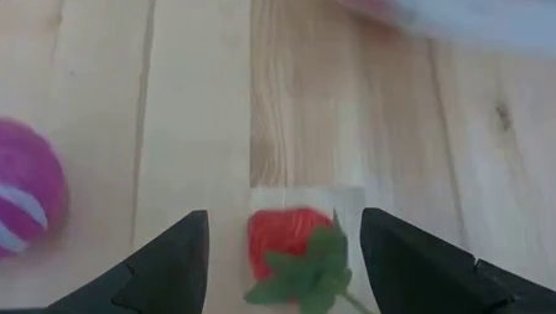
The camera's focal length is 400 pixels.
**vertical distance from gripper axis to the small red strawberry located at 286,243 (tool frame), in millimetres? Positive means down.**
+8

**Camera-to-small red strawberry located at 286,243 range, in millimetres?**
115

